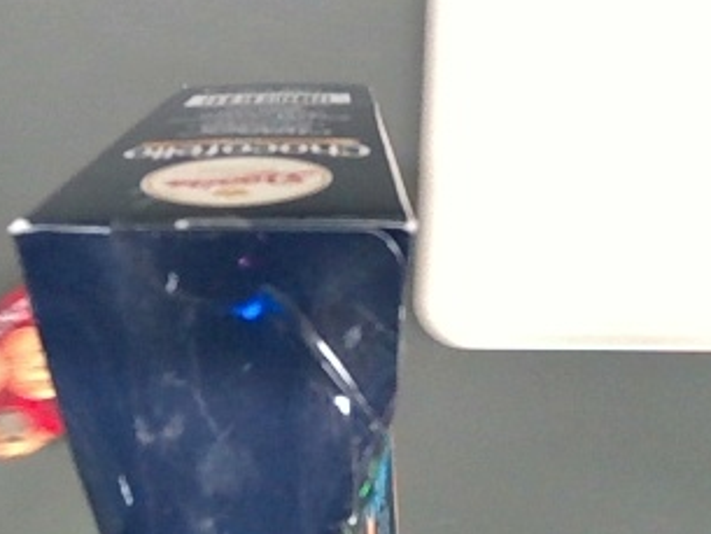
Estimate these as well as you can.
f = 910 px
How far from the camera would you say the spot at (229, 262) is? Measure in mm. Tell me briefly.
Seen from the camera, the spot at (229, 262) lies at a depth of 78 millimeters.
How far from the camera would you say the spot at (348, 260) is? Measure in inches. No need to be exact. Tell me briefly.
The spot at (348, 260) sits 3 inches from the camera.
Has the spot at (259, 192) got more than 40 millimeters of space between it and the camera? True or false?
True
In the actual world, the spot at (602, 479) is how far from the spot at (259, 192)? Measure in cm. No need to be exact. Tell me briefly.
distance from the spot at (602, 479) to the spot at (259, 192) is roughly 47 centimeters
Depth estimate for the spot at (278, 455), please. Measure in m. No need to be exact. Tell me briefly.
Measured from the camera, the spot at (278, 455) is 0.09 meters away.
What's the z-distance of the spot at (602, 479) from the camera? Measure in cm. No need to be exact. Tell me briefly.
Measured from the camera, the spot at (602, 479) is 52 centimeters away.
